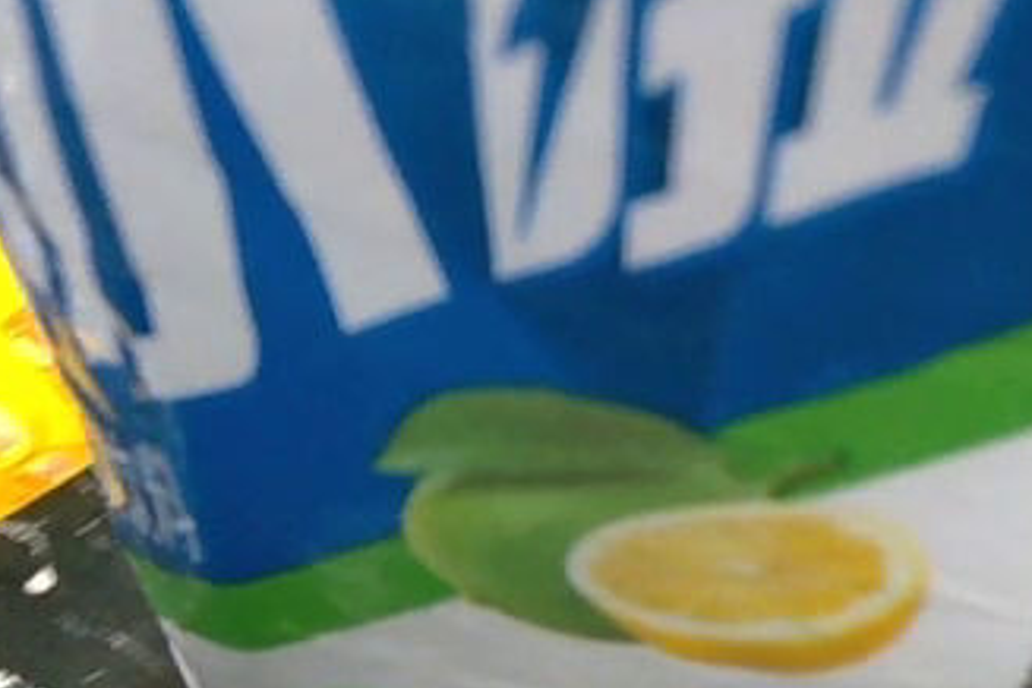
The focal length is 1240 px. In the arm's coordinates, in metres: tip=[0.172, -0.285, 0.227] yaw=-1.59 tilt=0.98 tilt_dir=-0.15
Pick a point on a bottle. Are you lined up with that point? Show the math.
Bottle: at (752, 216)
Going straight down, the gripper lands at: (654, 584)
Offset right in the image: about -0.014 m, after correcting for the viewing angle (in raw pixels, the point is right of the landing spot)
Offset up in the image: about 0.017 m
Image right, in the arm's axes = (cos(yaw), sin(yaw)) = (cos(-1.59), sin(-1.59)) = (-0.019, -1.000)
Image up, in the arm's axes = (-sin(yaw), cos(yaw)) = (1.000, -0.019)
Move = offset right * image right + offset up * image up = -0.014 * (-0.019, -1.000) + 0.017 * (1.000, -0.019) = (0.017, 0.014) m
Target = tip + move = (0.172, -0.285) + (0.017, 0.014) = (0.189, -0.271) m
Length of the move = sqrt(0.017^2 + 0.014^2) = 0.022 m
Lined up (within 0.02 m)? 0.022 >= 0.02, so no
